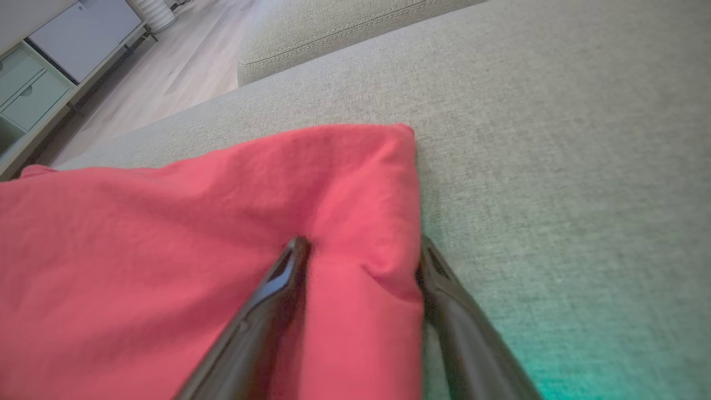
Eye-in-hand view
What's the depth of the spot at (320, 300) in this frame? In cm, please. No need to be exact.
Roughly 8 centimetres from the viewpoint.
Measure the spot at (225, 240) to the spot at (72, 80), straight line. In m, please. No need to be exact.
Somewhere around 2.51 metres.
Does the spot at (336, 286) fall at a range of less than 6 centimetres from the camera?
No.
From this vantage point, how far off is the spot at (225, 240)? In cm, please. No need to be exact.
I'd estimate 10 centimetres.
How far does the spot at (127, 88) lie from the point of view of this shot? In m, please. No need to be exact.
The depth is 1.81 metres.
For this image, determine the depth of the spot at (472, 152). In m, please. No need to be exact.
I'd estimate 0.11 metres.
